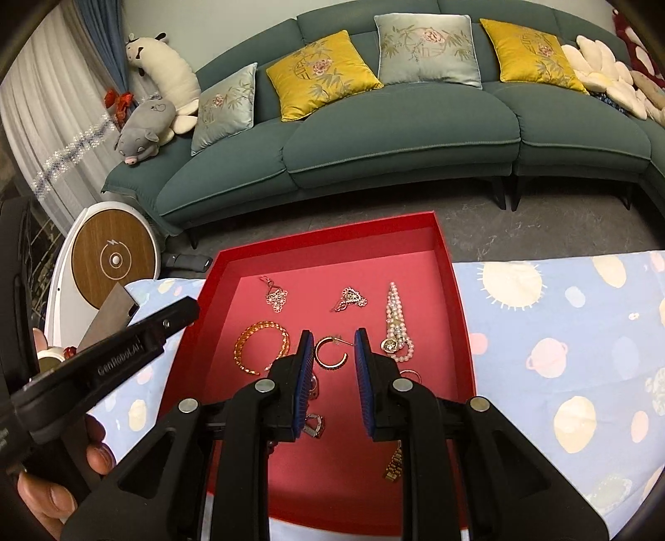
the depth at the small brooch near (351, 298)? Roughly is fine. 0.24 meters
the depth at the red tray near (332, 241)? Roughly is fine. 0.25 meters
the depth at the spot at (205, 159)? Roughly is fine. 0.89 meters
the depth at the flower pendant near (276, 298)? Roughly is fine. 0.27 meters
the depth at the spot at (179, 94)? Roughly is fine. 1.09 meters
